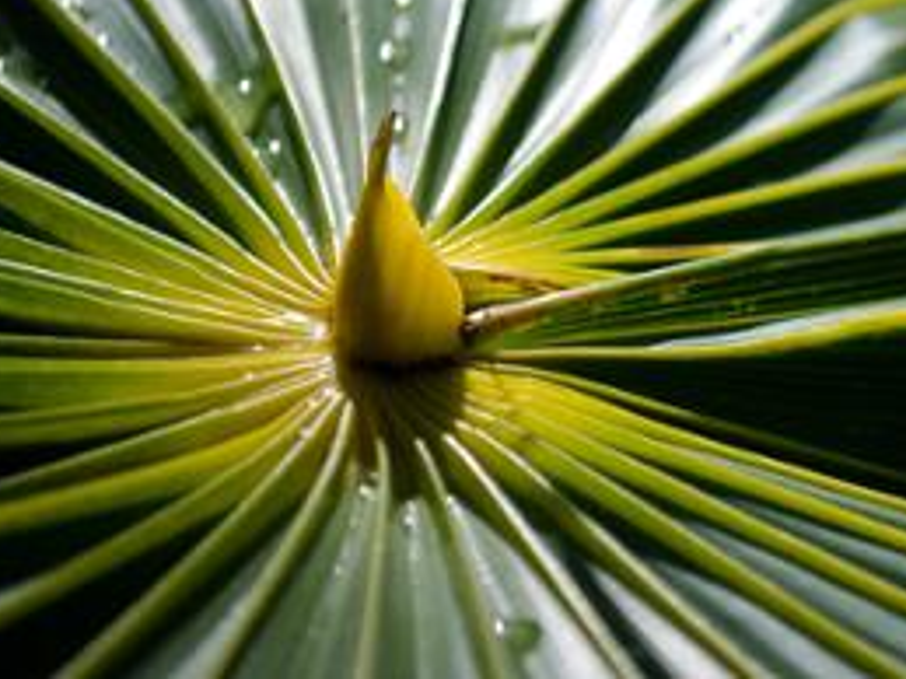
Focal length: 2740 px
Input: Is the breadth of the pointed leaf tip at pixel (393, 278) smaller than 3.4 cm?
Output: Yes
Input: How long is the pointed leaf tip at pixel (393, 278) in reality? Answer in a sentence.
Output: Measured end to end, the pointed leaf tip at pixel (393, 278) is approximately 2.8 cm.
